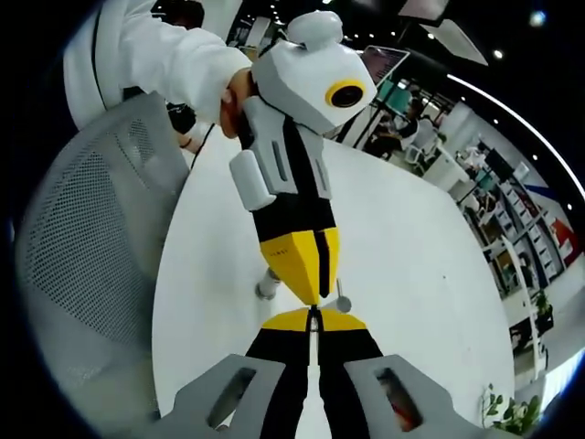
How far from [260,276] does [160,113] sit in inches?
11.24

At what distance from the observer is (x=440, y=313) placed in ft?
1.022

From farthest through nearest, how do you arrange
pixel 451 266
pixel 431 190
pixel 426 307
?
pixel 431 190 > pixel 451 266 > pixel 426 307

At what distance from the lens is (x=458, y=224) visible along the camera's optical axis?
67.0cm

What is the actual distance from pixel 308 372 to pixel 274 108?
26.1 cm

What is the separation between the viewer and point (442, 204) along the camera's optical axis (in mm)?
708

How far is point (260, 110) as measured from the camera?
9.8 centimetres

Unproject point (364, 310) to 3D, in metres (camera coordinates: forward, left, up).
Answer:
(0.260, -0.090, -0.130)

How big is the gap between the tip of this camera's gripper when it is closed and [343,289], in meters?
0.159

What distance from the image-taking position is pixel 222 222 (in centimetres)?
26.3

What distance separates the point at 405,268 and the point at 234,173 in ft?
1.221

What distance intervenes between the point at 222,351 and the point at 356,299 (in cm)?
19.8

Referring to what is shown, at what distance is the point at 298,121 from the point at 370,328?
27.8 centimetres

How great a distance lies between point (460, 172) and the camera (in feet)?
8.298

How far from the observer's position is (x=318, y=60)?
3.17 inches

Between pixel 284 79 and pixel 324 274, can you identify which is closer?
pixel 284 79

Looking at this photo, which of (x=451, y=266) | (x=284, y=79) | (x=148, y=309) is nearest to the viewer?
(x=284, y=79)

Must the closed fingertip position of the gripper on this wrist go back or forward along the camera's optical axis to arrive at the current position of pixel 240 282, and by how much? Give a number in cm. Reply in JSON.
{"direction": "forward", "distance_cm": 9.7}

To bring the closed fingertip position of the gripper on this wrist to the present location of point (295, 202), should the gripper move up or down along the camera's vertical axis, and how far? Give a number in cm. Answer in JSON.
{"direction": "up", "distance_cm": 7.3}

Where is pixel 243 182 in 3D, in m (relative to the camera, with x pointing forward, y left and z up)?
(0.097, 0.032, 0.022)

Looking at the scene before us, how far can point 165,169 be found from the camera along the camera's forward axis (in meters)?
0.243

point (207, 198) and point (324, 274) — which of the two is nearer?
point (324, 274)

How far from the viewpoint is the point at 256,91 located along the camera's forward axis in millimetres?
107

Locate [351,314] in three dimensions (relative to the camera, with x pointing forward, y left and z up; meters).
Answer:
(0.250, -0.067, -0.129)

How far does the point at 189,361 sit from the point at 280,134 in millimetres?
230

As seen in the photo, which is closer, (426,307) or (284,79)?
(284,79)

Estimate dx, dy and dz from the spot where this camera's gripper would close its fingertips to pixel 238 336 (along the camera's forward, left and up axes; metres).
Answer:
(0.055, 0.078, -0.064)
